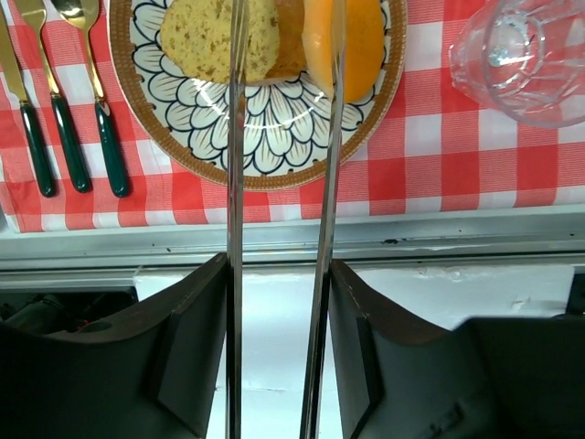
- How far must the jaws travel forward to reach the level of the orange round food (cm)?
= 16
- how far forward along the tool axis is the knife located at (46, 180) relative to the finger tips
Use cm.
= 15
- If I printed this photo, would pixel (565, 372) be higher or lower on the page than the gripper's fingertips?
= lower
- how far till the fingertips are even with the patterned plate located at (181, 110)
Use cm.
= 17
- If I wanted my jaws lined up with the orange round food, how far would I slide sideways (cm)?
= right: 5
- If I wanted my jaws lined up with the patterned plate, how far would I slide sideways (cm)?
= left: 8
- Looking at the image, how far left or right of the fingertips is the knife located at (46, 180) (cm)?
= left: 22
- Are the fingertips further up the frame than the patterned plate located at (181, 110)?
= no
